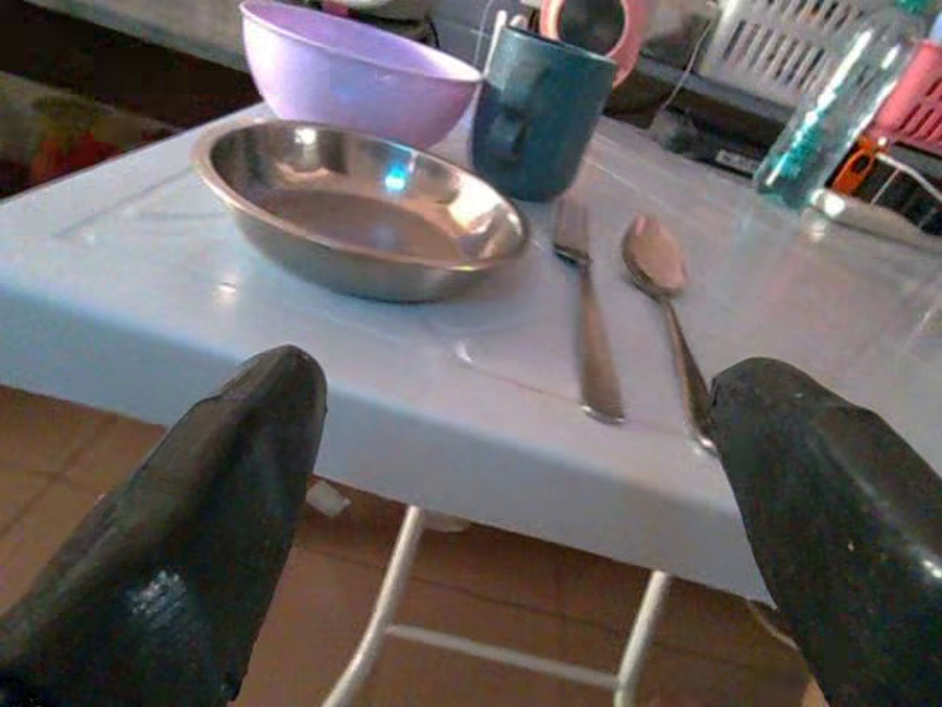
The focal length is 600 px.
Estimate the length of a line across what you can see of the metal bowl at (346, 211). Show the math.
Actual span ~ 11.9 cm
Edges: (200, 175), (518, 254)
Span in pixels = sqrt((518 - 200)**2 + (254 - 175)**2) = 328 px
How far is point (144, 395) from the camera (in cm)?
17.5
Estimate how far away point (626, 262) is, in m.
0.330
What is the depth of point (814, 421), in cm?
7.4
